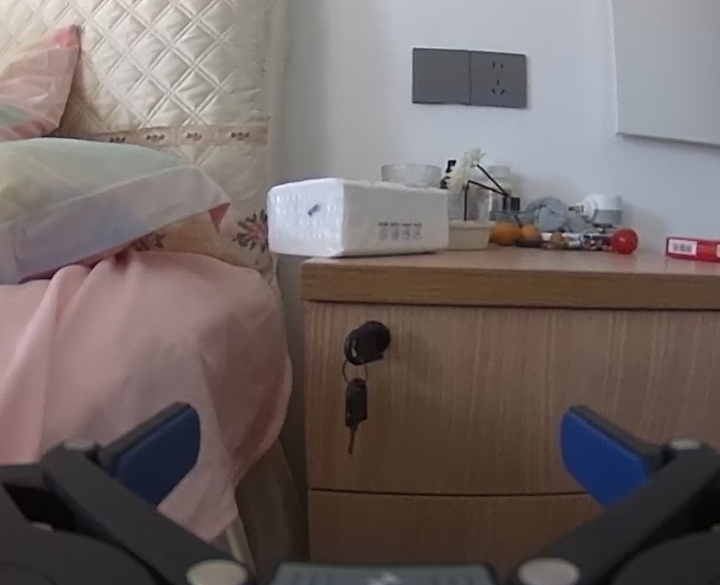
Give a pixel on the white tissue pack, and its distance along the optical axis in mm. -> column 355, row 217, 416 mm
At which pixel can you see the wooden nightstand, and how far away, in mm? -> column 552, row 381, 377 mm
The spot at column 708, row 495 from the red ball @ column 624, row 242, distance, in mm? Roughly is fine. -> around 562 mm
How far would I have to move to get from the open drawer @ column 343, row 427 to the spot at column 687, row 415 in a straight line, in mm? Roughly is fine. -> not visible
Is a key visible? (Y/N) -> Y
